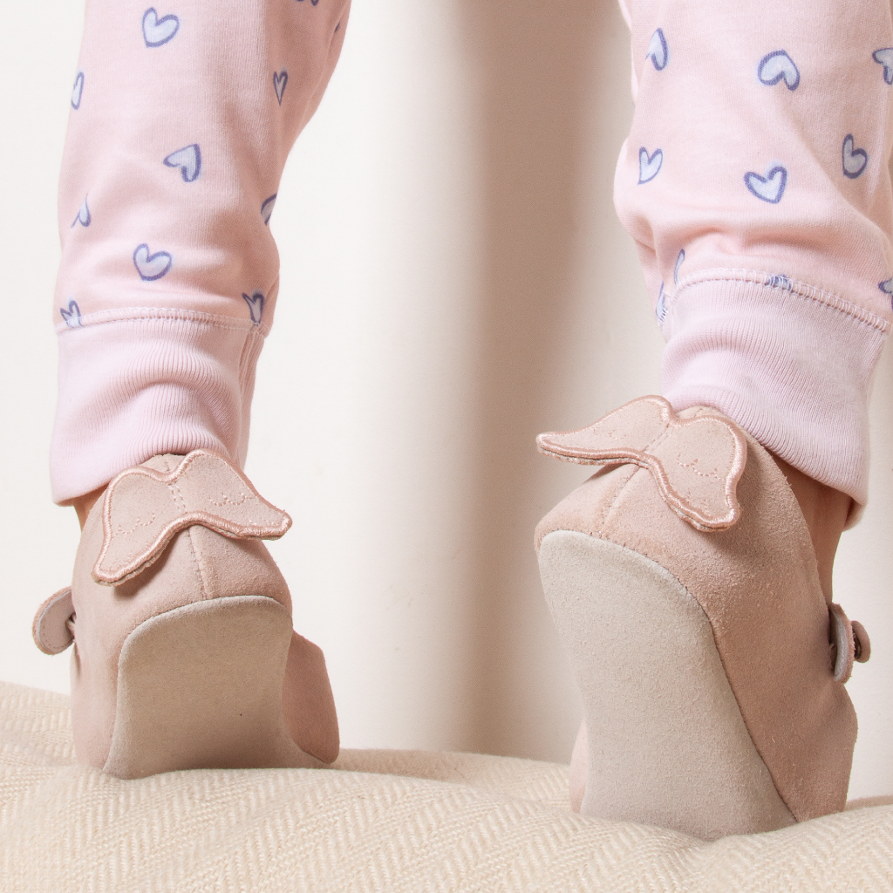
I need the width of the pink suede slipper at [697, 629]. Give it in inches. Reply in plain English.
Roughly 2.8 inches.
For this image, determine the depth of the pink suede slipper at [697, 629]. Give it in inches. Reply in plain English.
Estimated at 14.6 inches.
Before I go further, how long is the pink suede slipper at [697, 629]? Give it in inches. Reply in plain English.
Maybe 4.8 inches.
Let me know the length of the pink satin wing trim at [667, 453]. Give it in inches. Reply in plain English.
I'd put the pink satin wing trim at [667, 453] at 2.2 inches.
Can you tell how far the pink satin wing trim at [667, 453] is from the camera? Give it in inches. Reply in plain English.
I'd estimate 15.1 inches.
